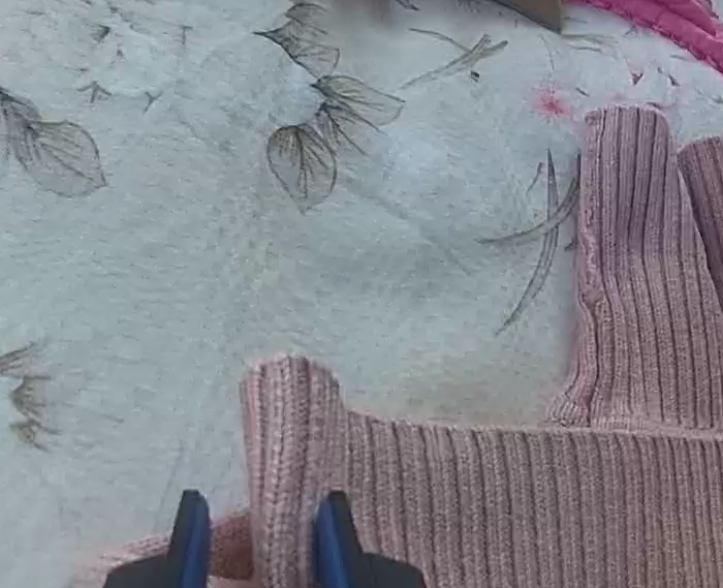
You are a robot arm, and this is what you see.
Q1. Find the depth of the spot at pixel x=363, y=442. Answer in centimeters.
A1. 16.4 centimeters

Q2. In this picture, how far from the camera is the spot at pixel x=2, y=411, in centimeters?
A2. 13.4 centimeters

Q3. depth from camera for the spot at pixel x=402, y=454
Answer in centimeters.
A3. 16.7 centimeters

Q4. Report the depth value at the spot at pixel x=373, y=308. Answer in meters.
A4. 0.208 meters

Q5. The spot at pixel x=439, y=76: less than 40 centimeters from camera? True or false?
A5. True

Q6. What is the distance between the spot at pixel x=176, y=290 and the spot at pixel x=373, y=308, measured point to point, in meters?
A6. 0.065 meters

